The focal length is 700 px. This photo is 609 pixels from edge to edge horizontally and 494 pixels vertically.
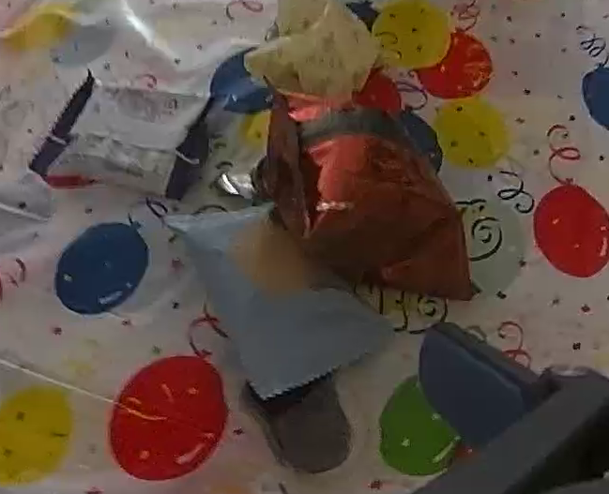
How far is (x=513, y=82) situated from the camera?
34.8 cm

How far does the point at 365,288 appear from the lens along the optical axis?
0.935 feet

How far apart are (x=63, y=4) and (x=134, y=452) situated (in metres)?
0.284

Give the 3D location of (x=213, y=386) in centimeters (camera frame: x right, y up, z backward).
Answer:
(-3.4, -5.4, -26.7)

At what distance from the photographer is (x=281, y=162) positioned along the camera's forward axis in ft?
0.873

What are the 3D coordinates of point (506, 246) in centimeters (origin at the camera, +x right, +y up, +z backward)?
(8.8, -0.1, -29.7)

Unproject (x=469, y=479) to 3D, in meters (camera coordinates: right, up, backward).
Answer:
(0.018, -0.025, -0.071)

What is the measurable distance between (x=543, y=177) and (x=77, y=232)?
8.54 inches

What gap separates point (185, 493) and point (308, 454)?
47mm

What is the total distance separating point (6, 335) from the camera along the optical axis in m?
0.278

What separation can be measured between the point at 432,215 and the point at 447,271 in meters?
0.028

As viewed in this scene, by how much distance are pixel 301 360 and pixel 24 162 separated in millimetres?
179

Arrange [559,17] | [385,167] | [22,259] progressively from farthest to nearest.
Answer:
[559,17] → [22,259] → [385,167]

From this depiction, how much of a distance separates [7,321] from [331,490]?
153 mm

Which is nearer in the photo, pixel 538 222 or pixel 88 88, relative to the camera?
pixel 538 222

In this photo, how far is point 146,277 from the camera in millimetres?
293

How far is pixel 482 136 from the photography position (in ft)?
1.079

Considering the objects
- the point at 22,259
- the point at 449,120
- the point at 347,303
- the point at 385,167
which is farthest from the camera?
the point at 449,120

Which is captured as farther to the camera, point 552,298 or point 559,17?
point 559,17

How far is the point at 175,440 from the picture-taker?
25.5cm

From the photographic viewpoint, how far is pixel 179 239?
27.4cm

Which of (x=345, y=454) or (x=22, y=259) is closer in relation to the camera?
(x=345, y=454)

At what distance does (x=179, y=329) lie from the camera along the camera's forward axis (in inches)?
11.03
